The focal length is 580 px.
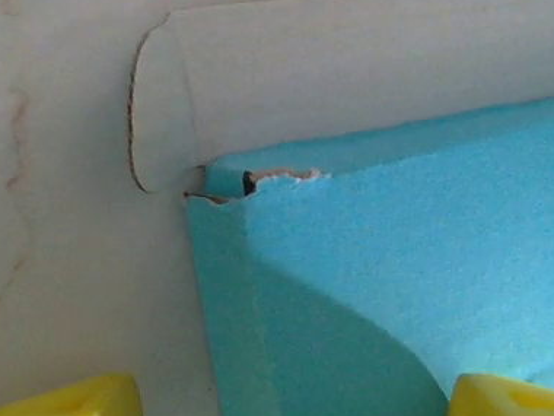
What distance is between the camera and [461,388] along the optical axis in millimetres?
90

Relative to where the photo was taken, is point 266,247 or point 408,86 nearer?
point 266,247

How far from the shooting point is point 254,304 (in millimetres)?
87

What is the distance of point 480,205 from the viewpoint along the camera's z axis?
0.102 metres

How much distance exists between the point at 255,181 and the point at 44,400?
4.3cm

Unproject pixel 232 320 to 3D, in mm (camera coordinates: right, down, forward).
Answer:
(-7, 18, 94)

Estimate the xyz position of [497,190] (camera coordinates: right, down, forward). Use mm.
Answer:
(40, -3, 104)

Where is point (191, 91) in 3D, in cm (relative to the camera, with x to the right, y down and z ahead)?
(-1.5, -2.0, 9.9)

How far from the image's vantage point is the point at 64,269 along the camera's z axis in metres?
0.095

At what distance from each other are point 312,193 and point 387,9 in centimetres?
4.5

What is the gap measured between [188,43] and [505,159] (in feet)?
0.199

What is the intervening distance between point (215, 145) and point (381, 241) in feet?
0.109

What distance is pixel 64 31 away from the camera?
0.092m

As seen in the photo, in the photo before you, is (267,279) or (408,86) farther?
(408,86)

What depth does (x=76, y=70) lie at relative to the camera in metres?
0.093

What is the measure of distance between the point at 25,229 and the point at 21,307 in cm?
1.2

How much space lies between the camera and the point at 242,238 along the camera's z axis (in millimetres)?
86

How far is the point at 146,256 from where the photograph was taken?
0.325 ft

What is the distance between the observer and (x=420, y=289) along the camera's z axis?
9.8cm

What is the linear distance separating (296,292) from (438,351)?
3.0 cm
